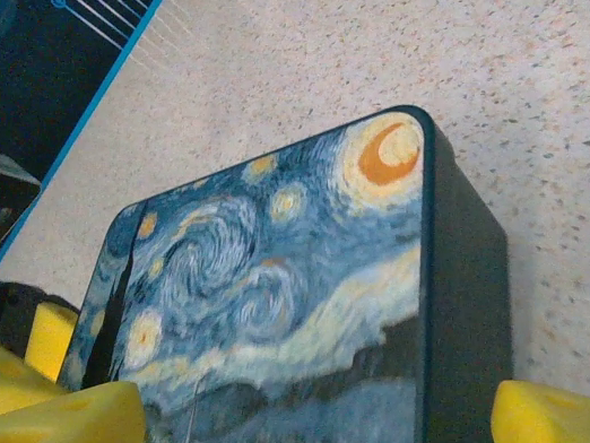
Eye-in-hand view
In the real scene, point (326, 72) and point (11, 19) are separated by 0.523 m, point to point.
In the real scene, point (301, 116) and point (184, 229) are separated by 0.144 m, point to point.
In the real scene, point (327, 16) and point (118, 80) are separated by 0.380 m, point to point.
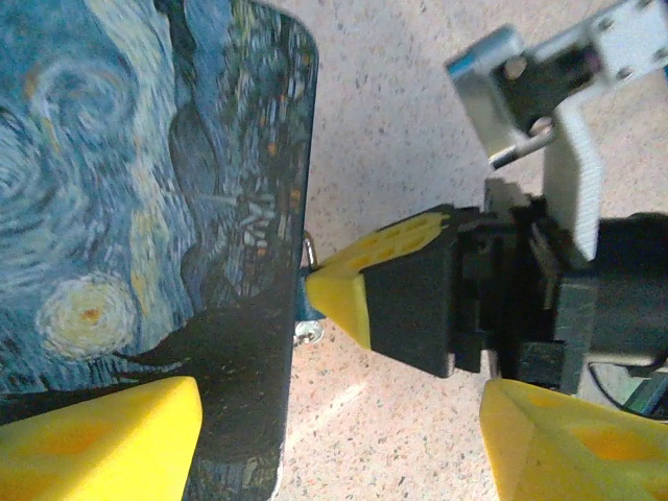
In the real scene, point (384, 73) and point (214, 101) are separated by 0.160 m, point to point.
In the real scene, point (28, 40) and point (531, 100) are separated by 0.142 m, point to point.
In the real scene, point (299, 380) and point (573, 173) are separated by 0.158 m, point to point.
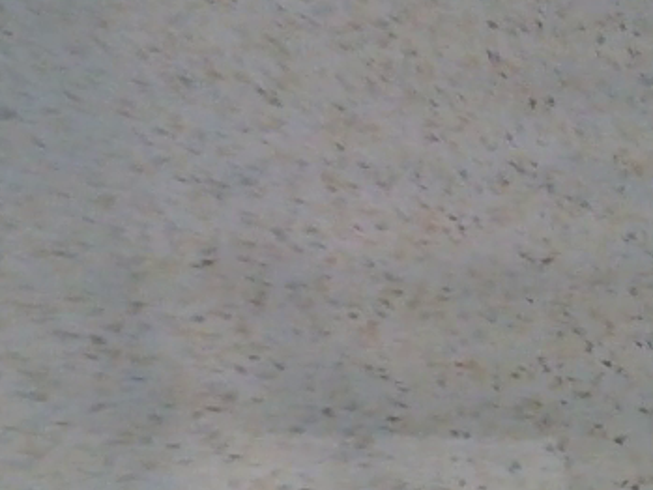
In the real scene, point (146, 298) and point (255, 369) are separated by 0.044 m, point to point.
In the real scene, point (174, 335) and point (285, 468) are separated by 0.056 m, point to point.
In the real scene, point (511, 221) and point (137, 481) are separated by 0.146 m, point to point.
